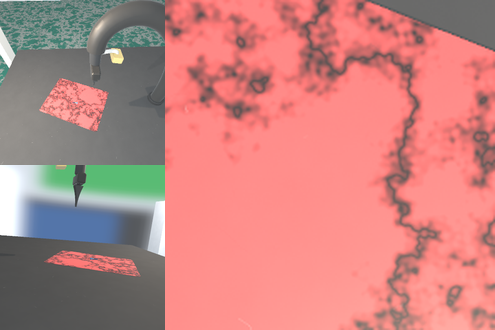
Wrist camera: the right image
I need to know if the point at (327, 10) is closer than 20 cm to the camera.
No.
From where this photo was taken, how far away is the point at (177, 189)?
37 cm.
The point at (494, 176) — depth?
36 cm.
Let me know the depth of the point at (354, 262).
37 cm.
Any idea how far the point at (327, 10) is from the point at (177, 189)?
9 cm.
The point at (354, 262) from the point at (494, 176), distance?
7 cm.
